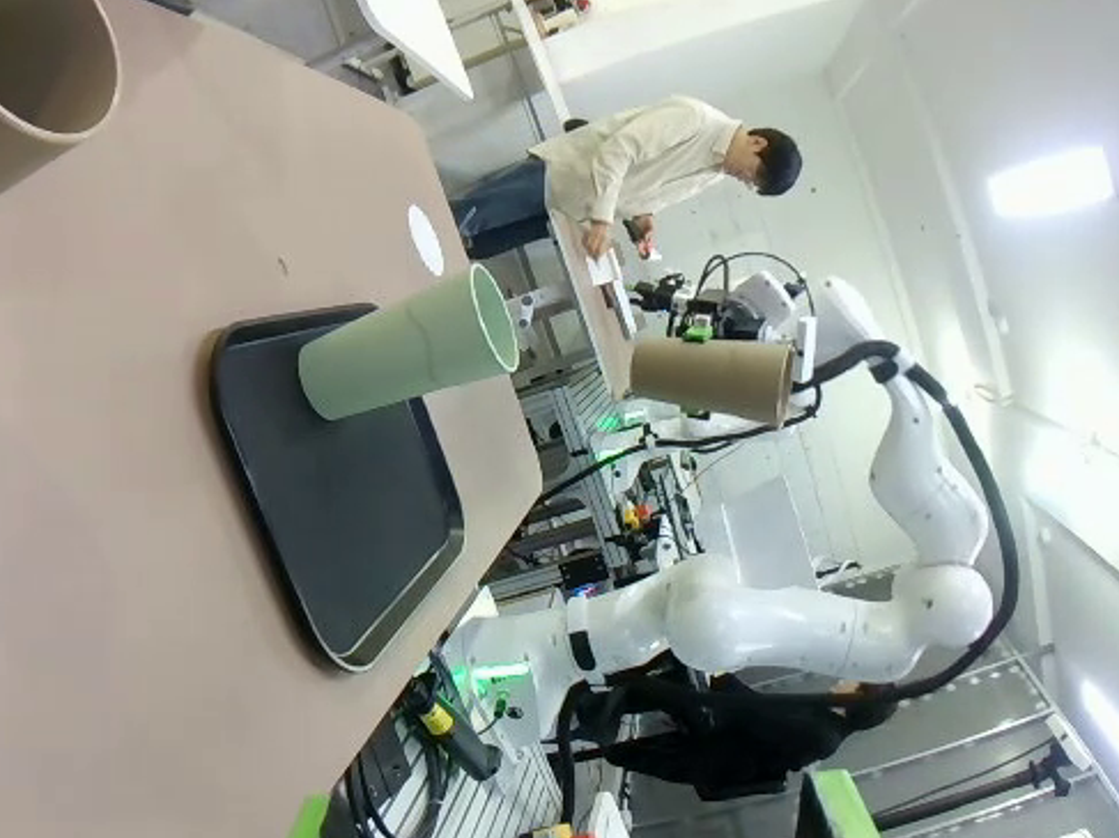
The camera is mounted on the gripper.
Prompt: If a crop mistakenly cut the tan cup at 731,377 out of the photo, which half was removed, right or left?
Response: Right.

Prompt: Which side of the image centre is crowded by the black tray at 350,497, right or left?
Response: Left.

